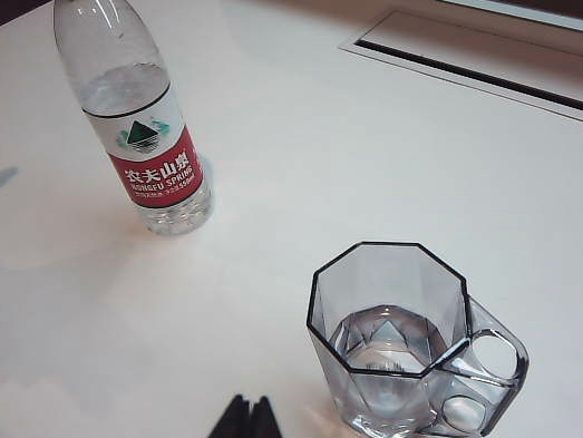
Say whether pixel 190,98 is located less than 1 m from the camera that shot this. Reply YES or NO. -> YES
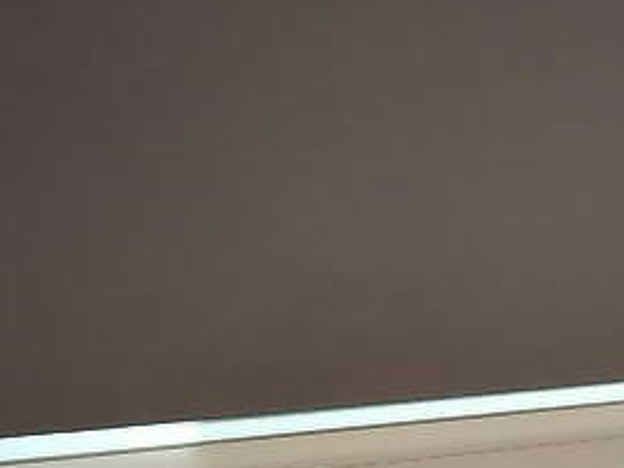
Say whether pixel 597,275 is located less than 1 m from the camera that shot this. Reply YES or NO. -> YES
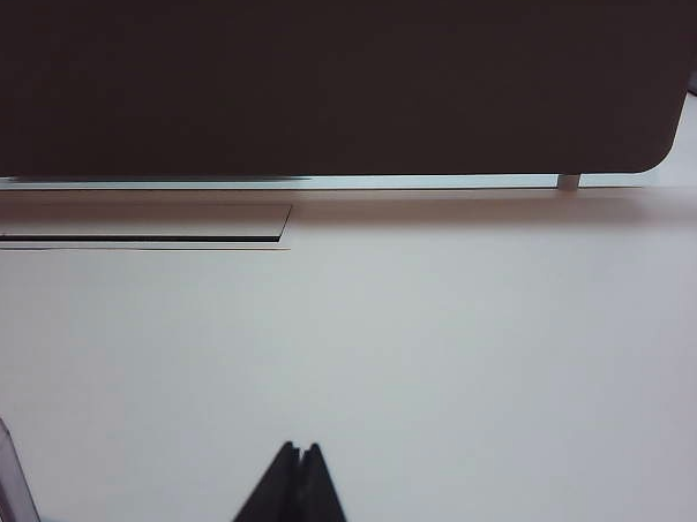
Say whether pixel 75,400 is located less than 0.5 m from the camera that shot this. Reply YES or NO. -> YES
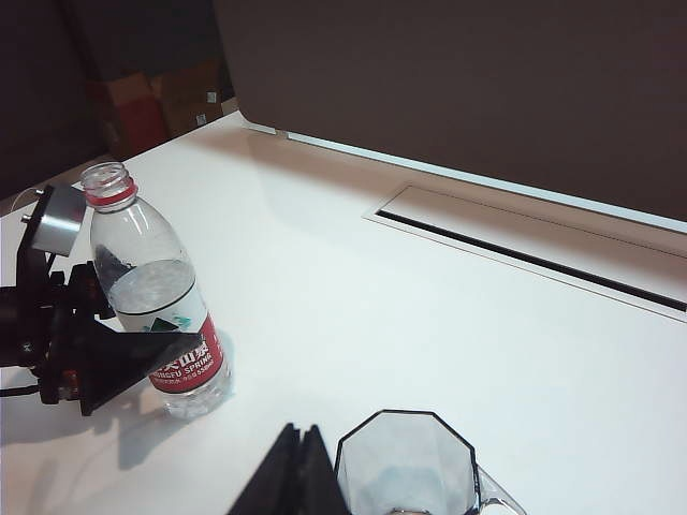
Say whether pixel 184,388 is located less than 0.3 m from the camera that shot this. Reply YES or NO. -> NO
